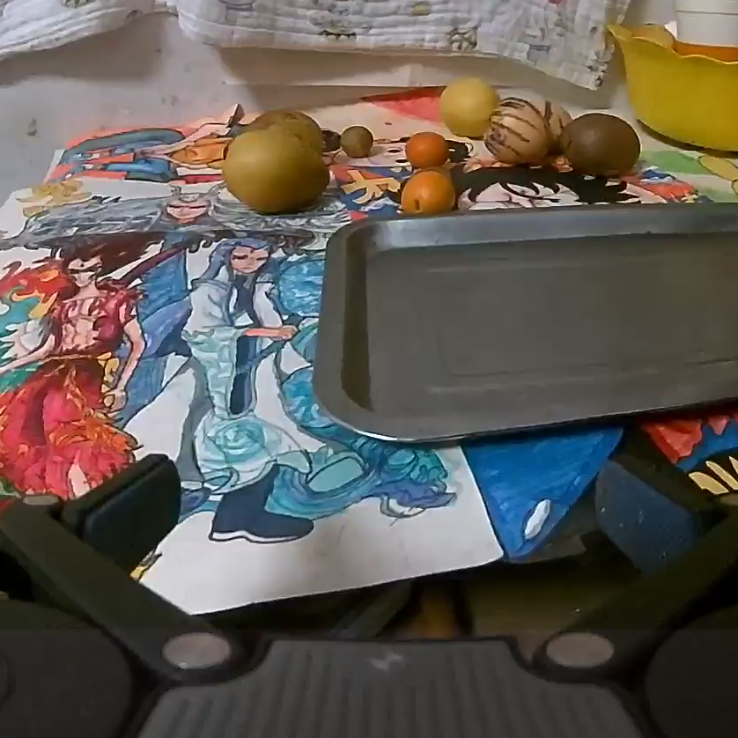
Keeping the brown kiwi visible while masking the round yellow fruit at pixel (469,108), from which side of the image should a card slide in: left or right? Left
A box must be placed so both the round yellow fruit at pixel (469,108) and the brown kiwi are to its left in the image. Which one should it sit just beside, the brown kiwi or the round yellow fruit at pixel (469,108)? The brown kiwi
